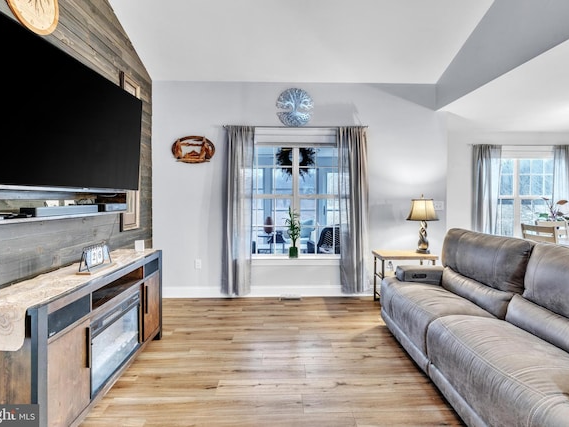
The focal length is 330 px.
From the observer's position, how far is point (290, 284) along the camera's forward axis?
4.28m

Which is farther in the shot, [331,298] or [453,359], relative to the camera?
[331,298]

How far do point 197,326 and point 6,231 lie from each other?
6.01ft

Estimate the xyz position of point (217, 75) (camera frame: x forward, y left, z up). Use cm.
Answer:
(408, 82, 168)

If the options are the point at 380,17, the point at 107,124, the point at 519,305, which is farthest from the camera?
the point at 380,17

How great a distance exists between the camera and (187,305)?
3912mm

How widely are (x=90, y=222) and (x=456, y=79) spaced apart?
3.98m

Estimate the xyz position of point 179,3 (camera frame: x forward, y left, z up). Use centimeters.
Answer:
(322, 101, 201)

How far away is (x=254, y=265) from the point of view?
4.26 m

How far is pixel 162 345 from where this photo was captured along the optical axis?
2.86 metres

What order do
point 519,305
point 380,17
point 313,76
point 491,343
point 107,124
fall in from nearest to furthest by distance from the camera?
point 491,343
point 519,305
point 107,124
point 380,17
point 313,76

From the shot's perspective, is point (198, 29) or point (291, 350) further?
point (198, 29)

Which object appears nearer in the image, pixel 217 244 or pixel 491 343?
pixel 491 343

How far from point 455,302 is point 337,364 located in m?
0.99

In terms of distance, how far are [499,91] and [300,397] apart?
3440 millimetres

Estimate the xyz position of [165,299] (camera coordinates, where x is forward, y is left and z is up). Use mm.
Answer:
(4131, 1461, -1056)

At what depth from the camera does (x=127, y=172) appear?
289 cm

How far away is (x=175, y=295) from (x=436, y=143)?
3.83 metres

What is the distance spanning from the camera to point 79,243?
104 inches

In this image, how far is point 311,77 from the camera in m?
4.08

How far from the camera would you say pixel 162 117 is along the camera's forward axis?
13.7ft

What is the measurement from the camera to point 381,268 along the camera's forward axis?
404 centimetres

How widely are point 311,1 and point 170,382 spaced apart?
342 centimetres
